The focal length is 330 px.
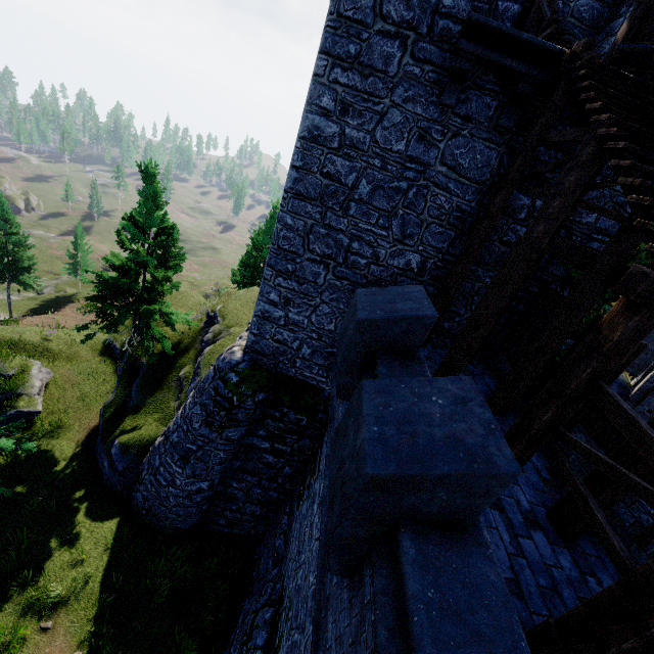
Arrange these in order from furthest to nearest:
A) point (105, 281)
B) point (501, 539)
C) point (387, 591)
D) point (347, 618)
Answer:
point (105, 281)
point (501, 539)
point (347, 618)
point (387, 591)

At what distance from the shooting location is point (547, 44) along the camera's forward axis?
5.92 metres

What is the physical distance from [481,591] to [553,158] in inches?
321

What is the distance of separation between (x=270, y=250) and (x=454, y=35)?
6.08 meters

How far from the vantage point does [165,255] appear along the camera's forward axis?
14953mm

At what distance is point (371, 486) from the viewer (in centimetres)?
296

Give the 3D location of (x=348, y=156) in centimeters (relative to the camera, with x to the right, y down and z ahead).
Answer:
(51, -398, 766)

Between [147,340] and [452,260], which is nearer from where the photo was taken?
[452,260]

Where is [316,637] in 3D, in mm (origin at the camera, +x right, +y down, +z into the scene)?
(-138, 3975, 4191)

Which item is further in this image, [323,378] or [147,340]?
[147,340]

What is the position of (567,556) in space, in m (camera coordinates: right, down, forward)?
(3.44, 3.27, 4.67)

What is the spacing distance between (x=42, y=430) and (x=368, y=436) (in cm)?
1857

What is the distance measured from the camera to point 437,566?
9.41 feet

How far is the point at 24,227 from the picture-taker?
224 feet

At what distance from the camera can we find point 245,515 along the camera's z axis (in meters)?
13.0

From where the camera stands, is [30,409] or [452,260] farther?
[30,409]

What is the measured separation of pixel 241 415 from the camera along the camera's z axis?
10.6m

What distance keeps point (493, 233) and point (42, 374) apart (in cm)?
2103

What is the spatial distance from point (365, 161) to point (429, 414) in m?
6.38

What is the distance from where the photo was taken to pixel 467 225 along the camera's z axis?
7.96 metres

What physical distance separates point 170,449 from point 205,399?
8.53 ft

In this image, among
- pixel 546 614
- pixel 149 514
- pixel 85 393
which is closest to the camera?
pixel 546 614

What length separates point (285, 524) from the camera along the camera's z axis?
454 inches
